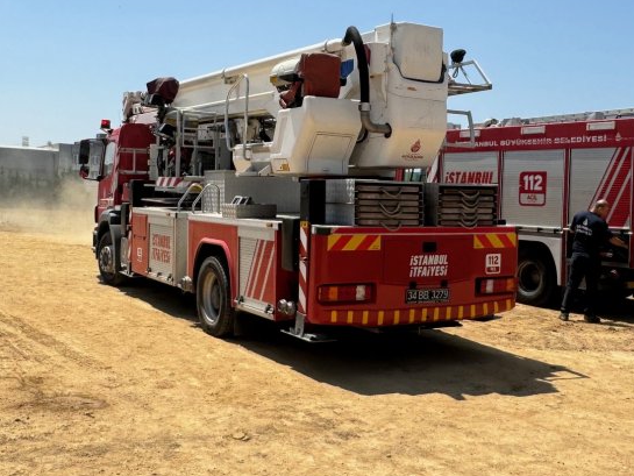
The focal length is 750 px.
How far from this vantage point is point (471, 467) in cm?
479

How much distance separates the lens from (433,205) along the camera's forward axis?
7732mm

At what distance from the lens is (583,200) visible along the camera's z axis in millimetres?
11291

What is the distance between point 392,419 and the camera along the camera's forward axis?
579 centimetres

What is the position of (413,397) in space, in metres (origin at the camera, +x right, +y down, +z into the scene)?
(0.82, 1.34, 6.43)

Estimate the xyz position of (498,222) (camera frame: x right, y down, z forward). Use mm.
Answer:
(1993, -168, 8151)

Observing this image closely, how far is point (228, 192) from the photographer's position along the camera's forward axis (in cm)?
930

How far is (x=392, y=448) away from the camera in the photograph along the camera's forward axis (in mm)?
5130

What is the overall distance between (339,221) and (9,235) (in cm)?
1824

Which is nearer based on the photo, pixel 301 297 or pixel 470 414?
pixel 470 414

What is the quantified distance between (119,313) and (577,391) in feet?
19.6

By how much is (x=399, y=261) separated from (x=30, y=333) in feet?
14.1

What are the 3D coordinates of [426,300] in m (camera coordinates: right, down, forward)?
(1.07, 0.60, 7.31)

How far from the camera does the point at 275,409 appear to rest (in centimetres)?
603

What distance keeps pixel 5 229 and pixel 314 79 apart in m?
20.7

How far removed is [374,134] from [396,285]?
1764mm

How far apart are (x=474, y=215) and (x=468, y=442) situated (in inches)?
122

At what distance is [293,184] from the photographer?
8.43 m

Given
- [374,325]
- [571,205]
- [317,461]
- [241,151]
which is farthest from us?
[571,205]

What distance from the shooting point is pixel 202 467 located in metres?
4.76

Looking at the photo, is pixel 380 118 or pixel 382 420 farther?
pixel 380 118

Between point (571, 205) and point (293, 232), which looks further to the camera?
point (571, 205)

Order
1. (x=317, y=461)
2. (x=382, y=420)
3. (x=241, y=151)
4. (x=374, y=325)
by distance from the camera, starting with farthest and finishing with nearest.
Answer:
1. (x=241, y=151)
2. (x=374, y=325)
3. (x=382, y=420)
4. (x=317, y=461)
